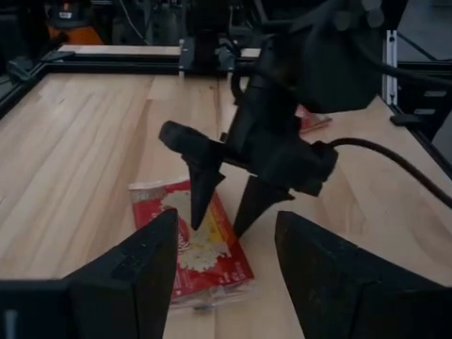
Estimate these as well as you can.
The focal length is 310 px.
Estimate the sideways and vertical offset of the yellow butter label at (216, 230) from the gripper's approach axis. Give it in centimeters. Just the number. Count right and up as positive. (0.4, -13.0)
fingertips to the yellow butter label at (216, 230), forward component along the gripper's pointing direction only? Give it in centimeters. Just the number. 21.6
